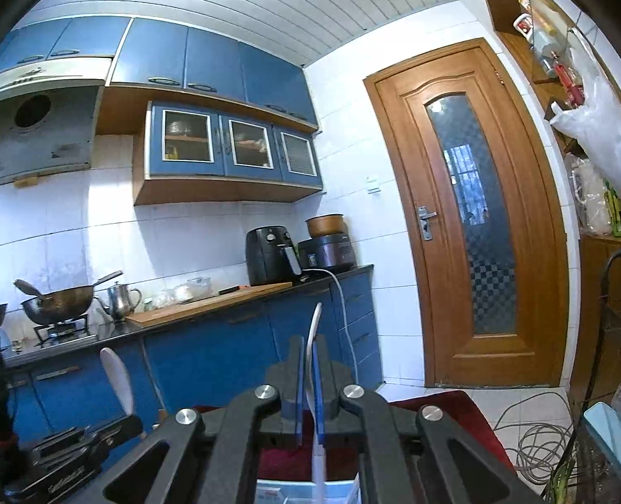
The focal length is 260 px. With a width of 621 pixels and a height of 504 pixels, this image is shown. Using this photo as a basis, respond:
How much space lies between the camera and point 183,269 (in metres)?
1.163

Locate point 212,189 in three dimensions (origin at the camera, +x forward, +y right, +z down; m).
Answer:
(1.174, -0.480, -0.316)

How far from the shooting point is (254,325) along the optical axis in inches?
33.17

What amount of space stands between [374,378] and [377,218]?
3.126 feet

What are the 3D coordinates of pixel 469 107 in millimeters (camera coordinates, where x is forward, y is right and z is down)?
(985, 824, -777)

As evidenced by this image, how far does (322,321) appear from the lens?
1.115 m

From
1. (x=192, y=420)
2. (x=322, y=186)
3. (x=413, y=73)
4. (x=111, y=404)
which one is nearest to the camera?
(x=192, y=420)

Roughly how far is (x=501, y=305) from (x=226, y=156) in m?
1.523

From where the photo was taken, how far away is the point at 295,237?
1792 mm

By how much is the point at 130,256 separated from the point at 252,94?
3.402 ft

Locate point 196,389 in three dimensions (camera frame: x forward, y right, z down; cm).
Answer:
(63.6, -34.5, 40.8)

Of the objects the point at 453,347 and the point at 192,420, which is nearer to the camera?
the point at 192,420

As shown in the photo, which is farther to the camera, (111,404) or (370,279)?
(370,279)

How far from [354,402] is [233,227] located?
1.443 metres

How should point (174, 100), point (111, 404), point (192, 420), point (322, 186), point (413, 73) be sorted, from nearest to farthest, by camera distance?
point (192, 420) < point (111, 404) < point (174, 100) < point (413, 73) < point (322, 186)

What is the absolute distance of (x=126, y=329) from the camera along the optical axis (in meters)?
0.563

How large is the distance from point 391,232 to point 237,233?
87.9cm

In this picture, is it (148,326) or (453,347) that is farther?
(453,347)

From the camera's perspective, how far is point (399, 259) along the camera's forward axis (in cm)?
136.3

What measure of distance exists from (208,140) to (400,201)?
1028 mm

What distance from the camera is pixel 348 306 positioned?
1.272 metres

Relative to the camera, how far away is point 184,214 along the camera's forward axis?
3.982 feet

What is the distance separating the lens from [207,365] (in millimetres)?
682
